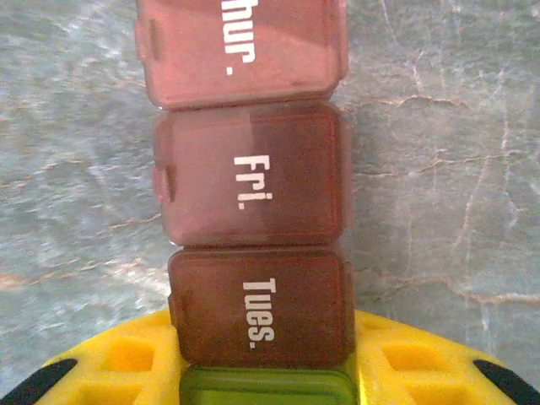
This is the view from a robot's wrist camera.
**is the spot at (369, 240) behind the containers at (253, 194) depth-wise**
Yes

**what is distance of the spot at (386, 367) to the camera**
Approximately 2.4 in

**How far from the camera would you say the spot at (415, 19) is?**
Approximately 3.4 in

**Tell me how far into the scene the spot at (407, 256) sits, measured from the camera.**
Approximately 3.8 in

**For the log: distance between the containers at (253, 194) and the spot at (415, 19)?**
Approximately 2.6 in

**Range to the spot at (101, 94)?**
Approximately 4.0 in

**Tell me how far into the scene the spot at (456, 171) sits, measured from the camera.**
Approximately 3.6 in

